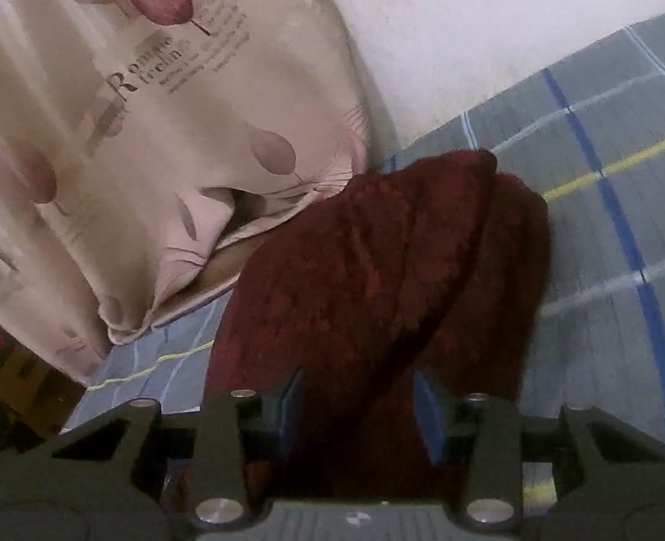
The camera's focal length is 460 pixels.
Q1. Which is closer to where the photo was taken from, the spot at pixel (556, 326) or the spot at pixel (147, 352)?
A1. spot at pixel (556, 326)

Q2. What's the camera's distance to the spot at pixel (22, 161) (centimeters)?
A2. 62.8

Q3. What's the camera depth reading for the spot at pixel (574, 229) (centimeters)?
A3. 27.8

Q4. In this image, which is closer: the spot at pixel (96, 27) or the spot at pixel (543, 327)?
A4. spot at pixel (543, 327)

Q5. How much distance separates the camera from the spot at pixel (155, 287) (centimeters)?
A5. 78.8

